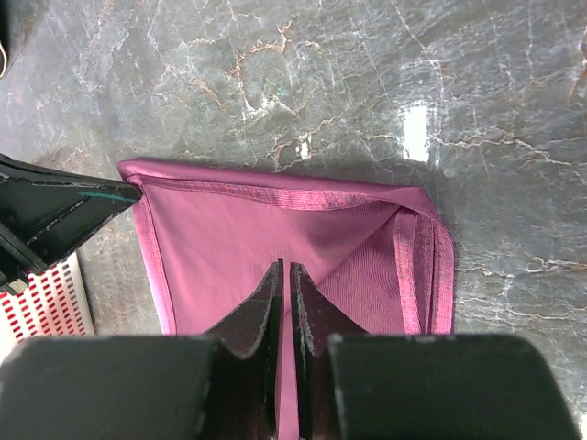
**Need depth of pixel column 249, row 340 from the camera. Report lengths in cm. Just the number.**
7.3

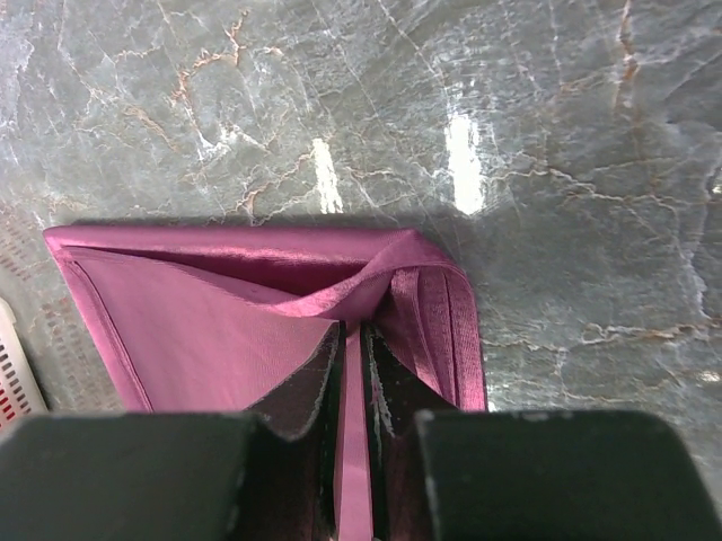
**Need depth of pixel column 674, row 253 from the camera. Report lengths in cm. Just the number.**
9.6

